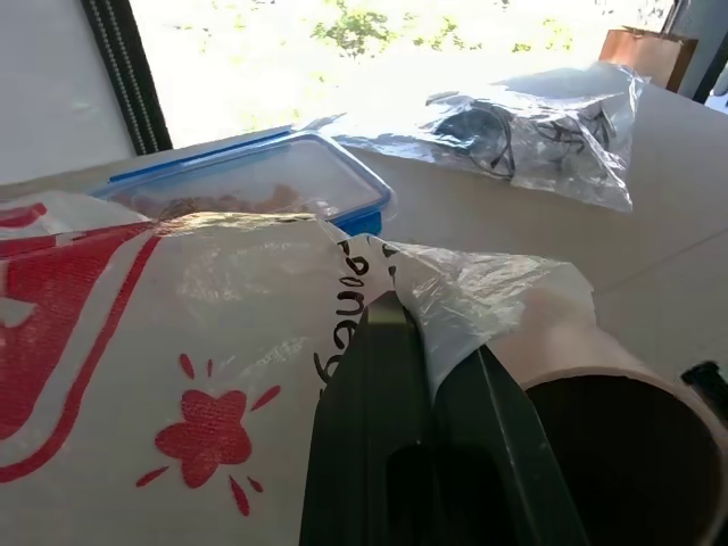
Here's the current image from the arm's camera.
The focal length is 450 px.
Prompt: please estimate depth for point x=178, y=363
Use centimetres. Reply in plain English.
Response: Looks like 10.8 cm.

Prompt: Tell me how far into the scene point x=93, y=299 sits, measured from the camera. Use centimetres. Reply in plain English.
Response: I'd estimate 11.4 cm.

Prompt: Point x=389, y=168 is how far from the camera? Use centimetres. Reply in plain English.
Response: Around 48.8 cm.

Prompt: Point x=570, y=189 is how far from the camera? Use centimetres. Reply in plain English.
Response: Roughly 45.3 cm from the viewpoint.

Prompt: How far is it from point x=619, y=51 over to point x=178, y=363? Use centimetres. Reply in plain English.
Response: It's about 136.5 cm.

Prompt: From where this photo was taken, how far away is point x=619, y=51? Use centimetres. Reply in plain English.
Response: Roughly 112.1 cm from the viewpoint.

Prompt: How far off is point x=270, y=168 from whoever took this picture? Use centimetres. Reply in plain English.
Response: Its depth is about 36.0 cm.

